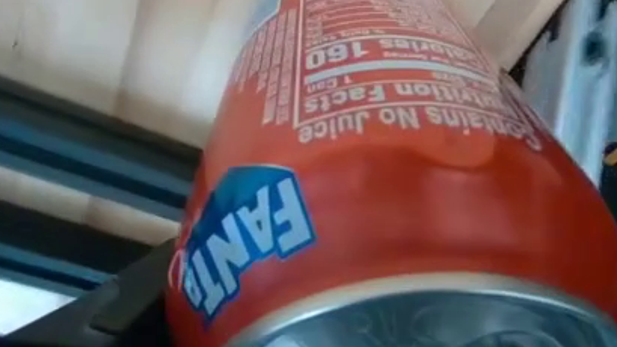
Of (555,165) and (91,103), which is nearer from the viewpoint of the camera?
(555,165)

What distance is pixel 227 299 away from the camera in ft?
0.20

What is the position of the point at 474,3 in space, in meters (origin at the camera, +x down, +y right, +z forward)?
(-0.055, 0.053, 0.153)

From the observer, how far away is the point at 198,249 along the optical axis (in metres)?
0.07

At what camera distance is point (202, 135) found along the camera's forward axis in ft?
0.60

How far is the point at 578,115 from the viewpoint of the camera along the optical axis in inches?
5.73

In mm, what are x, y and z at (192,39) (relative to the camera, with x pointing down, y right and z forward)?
(-44, -38, 160)

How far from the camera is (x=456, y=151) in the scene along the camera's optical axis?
61mm

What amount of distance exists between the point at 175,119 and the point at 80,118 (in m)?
0.03

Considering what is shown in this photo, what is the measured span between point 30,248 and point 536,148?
18.5 centimetres

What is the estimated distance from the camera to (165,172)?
17.1 centimetres

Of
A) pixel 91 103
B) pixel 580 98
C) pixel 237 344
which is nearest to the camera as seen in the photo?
pixel 237 344

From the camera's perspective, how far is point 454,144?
6.2cm

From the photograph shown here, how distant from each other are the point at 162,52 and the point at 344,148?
0.392 ft

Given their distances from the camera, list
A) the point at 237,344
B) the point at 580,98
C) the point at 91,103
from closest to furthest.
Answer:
the point at 237,344 < the point at 580,98 < the point at 91,103

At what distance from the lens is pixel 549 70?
0.15 metres

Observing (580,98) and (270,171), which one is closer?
(270,171)

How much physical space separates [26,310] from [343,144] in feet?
0.74

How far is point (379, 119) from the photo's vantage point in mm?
65

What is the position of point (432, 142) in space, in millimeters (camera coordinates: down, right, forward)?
(-4, 16, 61)

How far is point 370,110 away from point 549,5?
12.0 cm

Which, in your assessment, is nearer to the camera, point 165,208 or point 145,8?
point 145,8

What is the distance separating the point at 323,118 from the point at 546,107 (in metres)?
0.11
